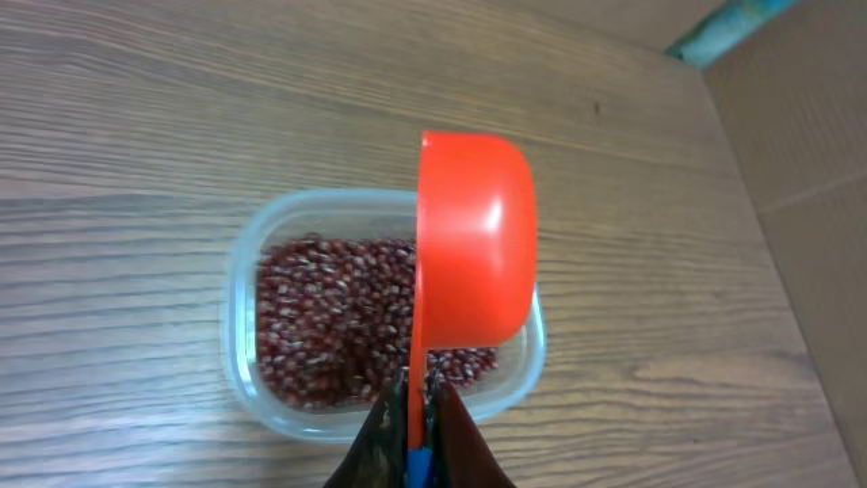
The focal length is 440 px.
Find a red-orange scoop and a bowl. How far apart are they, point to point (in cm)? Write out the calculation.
Red-orange scoop: at (477, 197), depth: about 9.9 cm
Bowl: at (347, 212), depth: about 22.6 cm
Offset in the image plane: about 5.3 cm
Depth offset = 22.6 - 9.9 = 12.7 cm
Distance = sqrt(offset in the image plane^2 + depth offset^2) = sqrt(5.3^2 + 12.7^2) = 13.8 cm
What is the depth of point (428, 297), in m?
0.100
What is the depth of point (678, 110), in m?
0.520
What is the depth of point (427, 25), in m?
0.398
